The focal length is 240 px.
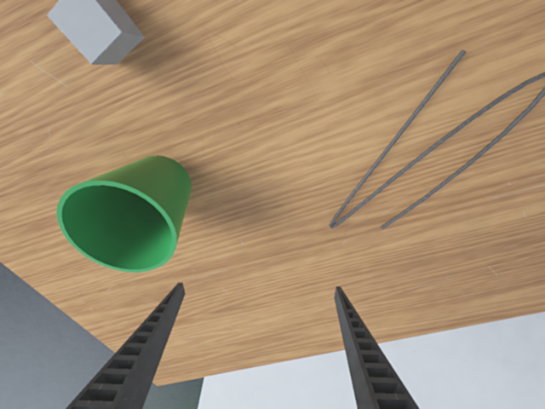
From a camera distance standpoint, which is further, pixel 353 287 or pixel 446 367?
pixel 446 367

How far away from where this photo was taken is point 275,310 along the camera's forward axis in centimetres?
32.6

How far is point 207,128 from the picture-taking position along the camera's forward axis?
7.95 inches

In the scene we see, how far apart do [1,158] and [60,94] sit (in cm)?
9.3

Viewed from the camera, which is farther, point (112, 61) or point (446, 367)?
point (446, 367)

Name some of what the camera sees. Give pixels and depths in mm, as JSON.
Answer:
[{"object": "cup", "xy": [126, 216], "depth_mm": 207}, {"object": "block", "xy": [97, 29], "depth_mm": 143}]

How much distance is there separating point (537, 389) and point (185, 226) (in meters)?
0.601

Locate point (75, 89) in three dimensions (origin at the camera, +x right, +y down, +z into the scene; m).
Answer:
(-0.153, -0.089, 0.186)

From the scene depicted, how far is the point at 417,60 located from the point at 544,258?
0.289 m

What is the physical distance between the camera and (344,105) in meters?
0.194

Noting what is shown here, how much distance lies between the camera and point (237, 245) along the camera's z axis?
26.7 cm

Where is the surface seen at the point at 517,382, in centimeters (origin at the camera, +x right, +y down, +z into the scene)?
(40.8, 29.6, 40.0)

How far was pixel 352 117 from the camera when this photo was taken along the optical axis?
198 mm

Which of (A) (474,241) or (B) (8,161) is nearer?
(B) (8,161)

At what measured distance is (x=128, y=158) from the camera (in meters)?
0.215

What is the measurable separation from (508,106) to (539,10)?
0.062 metres

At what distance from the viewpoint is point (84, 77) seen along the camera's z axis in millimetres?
182

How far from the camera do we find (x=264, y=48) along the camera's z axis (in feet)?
0.570
